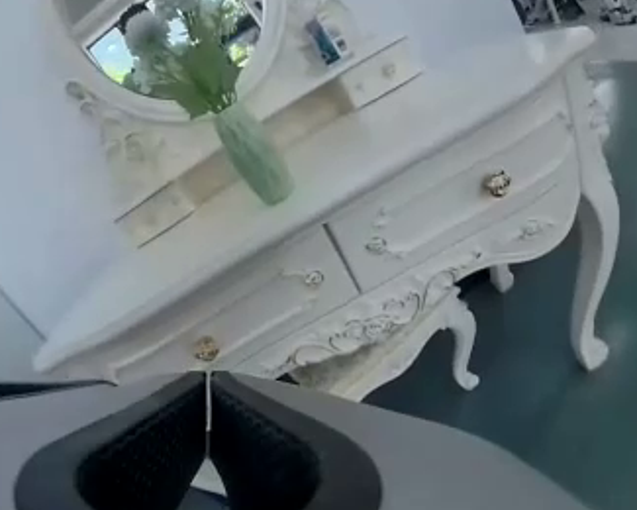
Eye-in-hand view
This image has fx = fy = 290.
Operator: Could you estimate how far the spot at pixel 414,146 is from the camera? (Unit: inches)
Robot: 12.4in
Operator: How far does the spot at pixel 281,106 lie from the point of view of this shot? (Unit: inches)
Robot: 20.7in
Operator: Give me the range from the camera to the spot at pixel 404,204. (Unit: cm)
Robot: 35.3cm
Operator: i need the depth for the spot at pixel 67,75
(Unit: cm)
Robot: 42.9cm
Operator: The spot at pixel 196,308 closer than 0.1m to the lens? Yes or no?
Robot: no
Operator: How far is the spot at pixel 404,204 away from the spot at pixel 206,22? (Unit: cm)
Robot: 30.6cm
